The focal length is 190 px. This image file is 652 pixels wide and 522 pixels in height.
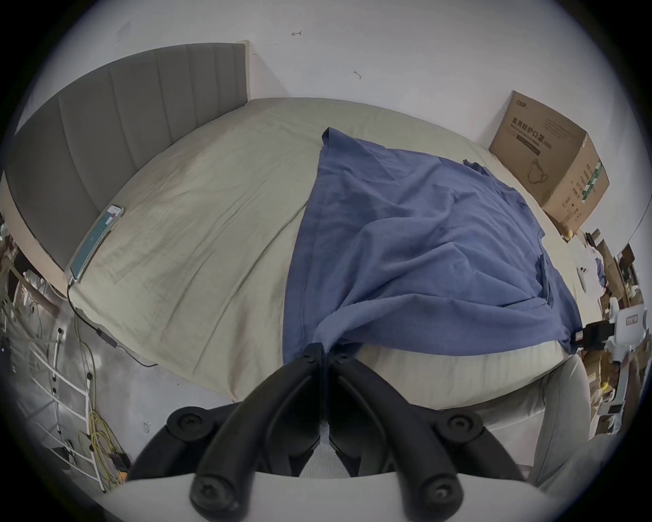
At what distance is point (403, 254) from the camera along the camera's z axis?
195 mm

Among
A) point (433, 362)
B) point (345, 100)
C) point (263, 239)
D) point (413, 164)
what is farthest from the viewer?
point (345, 100)

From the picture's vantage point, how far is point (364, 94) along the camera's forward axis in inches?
29.58

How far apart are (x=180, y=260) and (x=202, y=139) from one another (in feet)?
1.438

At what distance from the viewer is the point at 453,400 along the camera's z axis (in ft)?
0.417

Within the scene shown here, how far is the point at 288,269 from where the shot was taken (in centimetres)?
19.2

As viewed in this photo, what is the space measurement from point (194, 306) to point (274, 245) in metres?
0.107

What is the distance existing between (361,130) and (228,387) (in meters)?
0.608

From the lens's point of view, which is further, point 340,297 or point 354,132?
point 354,132

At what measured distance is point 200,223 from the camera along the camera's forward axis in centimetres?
21.8

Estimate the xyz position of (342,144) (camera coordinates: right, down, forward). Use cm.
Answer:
(3.2, -22.9, 33.2)

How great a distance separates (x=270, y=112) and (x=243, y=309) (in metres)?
0.708

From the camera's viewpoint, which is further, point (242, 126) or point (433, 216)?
point (242, 126)

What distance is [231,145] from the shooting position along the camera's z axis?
357 millimetres

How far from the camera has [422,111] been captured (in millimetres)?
763

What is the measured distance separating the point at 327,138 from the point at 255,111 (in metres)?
0.476

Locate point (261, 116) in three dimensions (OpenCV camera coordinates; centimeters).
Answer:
(-21.6, -48.8, 50.7)

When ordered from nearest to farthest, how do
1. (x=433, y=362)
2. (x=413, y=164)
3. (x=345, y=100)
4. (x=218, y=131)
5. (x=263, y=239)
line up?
(x=433, y=362)
(x=263, y=239)
(x=413, y=164)
(x=218, y=131)
(x=345, y=100)

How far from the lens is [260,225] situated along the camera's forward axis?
0.729ft

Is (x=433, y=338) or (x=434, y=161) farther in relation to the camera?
(x=434, y=161)

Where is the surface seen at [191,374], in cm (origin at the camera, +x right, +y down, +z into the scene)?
(-11.8, 9.9, 12.3)

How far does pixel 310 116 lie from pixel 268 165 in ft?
1.235

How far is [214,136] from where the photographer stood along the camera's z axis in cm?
40.4
